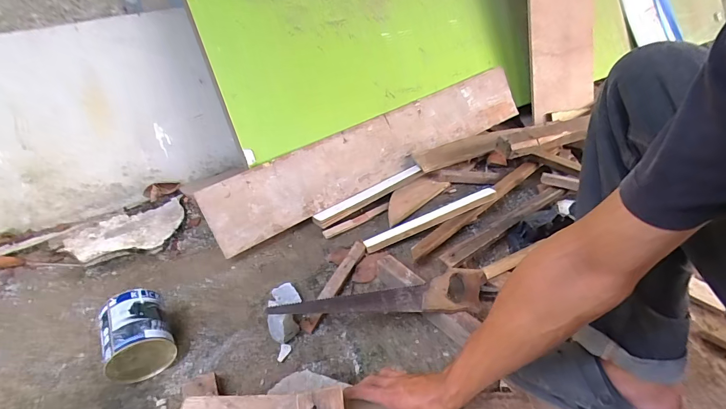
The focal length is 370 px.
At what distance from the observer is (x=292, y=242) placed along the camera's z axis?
92.7 centimetres

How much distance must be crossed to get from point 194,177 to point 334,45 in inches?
22.18

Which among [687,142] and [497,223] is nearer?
[687,142]

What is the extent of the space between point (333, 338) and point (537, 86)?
1.067 metres

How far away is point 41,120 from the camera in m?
0.898

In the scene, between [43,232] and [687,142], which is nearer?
[687,142]

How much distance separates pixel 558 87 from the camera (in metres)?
1.302

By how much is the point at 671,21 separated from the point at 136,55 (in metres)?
2.203

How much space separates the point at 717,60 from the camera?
23.9 centimetres

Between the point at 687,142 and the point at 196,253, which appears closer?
the point at 687,142

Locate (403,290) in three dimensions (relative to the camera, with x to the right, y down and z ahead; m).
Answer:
(0.079, 0.166, 0.711)

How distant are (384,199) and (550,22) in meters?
0.855

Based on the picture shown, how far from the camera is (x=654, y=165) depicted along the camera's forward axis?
27.9 cm

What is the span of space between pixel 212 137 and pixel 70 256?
451 mm

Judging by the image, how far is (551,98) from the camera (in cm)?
128.8

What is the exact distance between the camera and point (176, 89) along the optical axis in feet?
3.231

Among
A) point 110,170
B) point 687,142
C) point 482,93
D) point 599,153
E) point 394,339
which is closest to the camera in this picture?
point 687,142

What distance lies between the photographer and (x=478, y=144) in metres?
1.132

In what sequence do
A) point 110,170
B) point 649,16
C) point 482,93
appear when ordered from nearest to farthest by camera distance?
1. point 110,170
2. point 482,93
3. point 649,16

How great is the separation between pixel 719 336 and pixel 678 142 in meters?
0.714

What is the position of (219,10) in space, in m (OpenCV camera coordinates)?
(-0.329, -0.445, 0.842)

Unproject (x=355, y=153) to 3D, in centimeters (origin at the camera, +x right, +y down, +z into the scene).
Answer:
(-2.0, -13.9, 99.7)

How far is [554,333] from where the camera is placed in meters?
0.369
